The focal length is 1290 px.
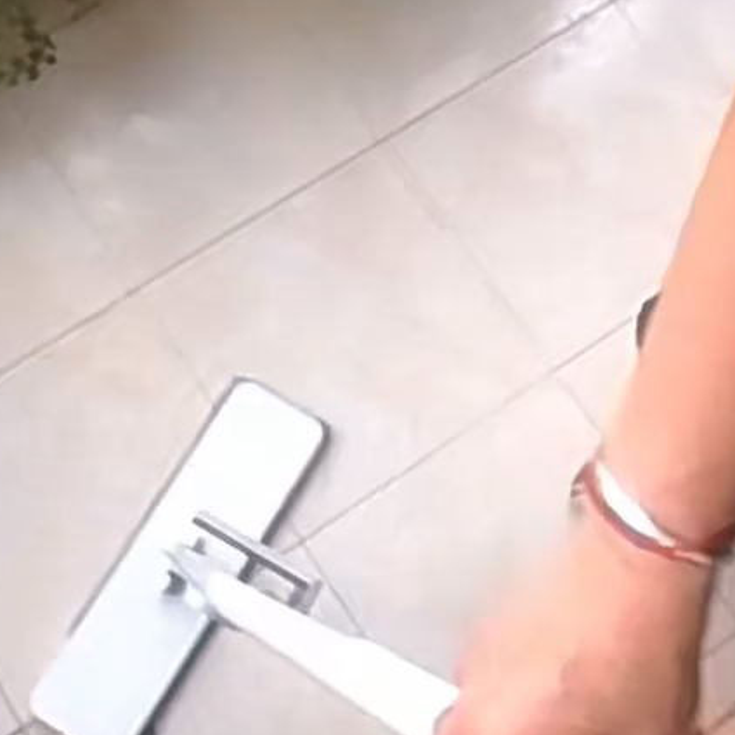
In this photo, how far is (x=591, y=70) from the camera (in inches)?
52.53

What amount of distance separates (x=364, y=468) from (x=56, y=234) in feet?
1.274

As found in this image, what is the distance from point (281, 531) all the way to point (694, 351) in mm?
861

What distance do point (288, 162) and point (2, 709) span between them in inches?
23.54

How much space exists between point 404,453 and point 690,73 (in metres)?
0.497

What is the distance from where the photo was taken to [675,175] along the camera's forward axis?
1.297 metres

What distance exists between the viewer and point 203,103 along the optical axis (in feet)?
4.351

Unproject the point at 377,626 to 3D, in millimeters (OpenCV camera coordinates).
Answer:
(9, 234, 1182)

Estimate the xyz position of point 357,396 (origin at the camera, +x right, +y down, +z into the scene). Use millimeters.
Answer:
(-9, 27, 1243)

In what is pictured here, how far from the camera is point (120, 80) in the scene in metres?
1.294

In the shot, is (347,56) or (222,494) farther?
(347,56)

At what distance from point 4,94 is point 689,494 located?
3.361 feet

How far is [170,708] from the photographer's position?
117.2 centimetres

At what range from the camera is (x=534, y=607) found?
1208 millimetres

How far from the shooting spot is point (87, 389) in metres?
1.246

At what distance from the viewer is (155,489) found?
121.9cm

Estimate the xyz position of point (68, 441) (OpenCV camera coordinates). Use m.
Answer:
(-0.282, 0.069, 1.229)

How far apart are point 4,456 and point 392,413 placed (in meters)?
0.368

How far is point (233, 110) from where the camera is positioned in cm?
133.0

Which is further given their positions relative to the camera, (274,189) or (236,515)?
(274,189)

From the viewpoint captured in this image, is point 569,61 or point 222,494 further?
point 569,61
